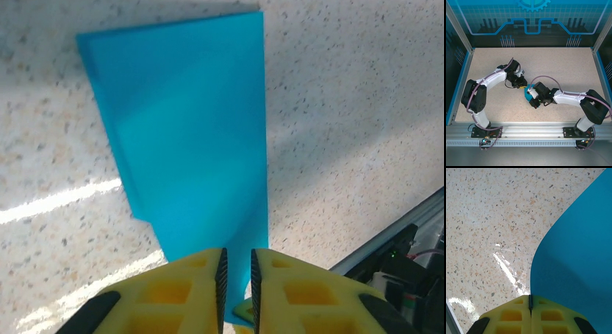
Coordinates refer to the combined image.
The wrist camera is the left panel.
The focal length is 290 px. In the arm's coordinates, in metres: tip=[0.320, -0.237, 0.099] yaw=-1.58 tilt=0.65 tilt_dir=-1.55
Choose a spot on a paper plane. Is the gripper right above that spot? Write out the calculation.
Paper plane: pixel (191, 120)
Going straight down, the gripper lands at: (145, 166)
Offset right in the picture ≈ 0.029 m
Offset up in the picture ≈ 0.020 m
Picture right, in the arm's axes = (cos(yaw), sin(yaw)) = (cos(-1.58), sin(-1.58)) = (-0.009, -1.000)
Picture up, in the arm's axes = (-sin(yaw), cos(yaw)) = (1.000, -0.009)
Move = offset right * picture right + offset up * picture up = 0.029 * (-0.009, -1.000) + 0.020 * (1.000, -0.009) = (0.020, -0.029) m
New position = tip + move = (0.320, -0.237) + (0.020, -0.029) = (0.340, -0.266) m
Length of the move = sqrt(0.020^2 + (-0.029)^2) = 0.035 m
Lined up (within 0.02 m)? 0.035 >= 0.02, so no
